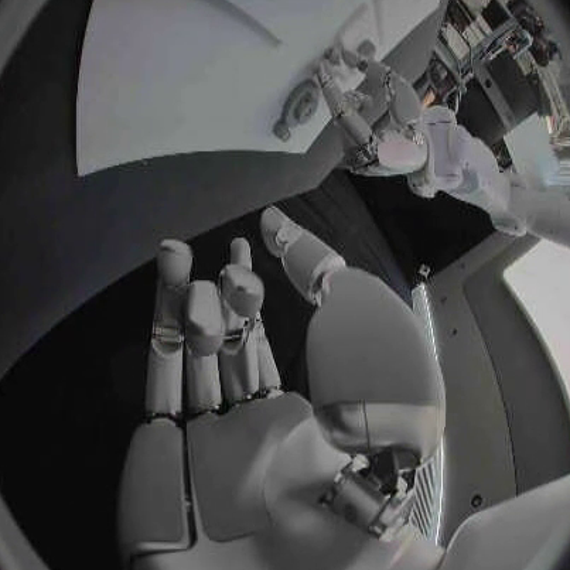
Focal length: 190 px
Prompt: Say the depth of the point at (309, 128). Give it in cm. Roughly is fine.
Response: Close to 30 centimeters.

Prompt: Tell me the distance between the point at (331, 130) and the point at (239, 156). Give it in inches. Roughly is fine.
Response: ~11 inches

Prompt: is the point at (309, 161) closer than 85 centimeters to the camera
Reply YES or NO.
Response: YES

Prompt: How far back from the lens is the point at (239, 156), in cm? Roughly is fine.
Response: That's 24 centimeters.

